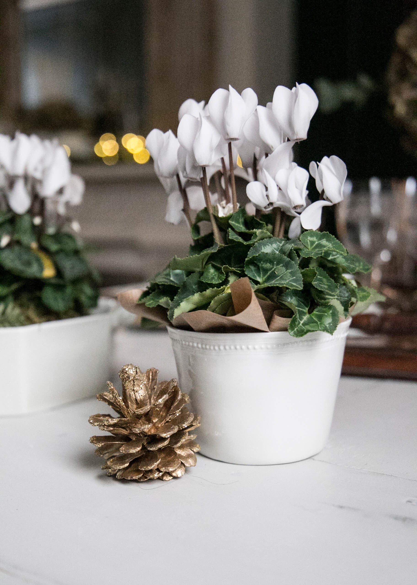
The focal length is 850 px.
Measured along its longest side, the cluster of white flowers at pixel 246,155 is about 132 millimetres.
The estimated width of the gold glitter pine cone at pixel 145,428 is 74 millimetres.
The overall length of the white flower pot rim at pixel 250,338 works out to 114 millimetres.
